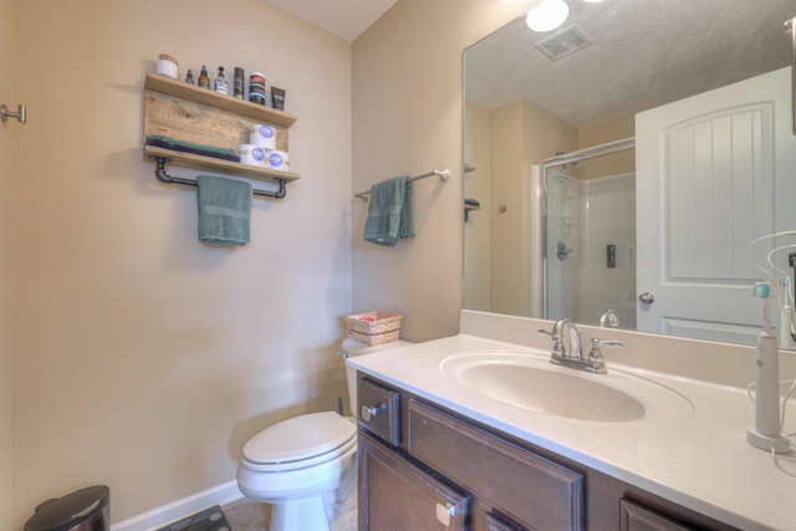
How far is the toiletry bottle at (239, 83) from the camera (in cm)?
149.4
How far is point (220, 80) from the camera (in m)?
1.427
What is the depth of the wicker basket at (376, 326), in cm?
150.0
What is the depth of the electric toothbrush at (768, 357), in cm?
48.7
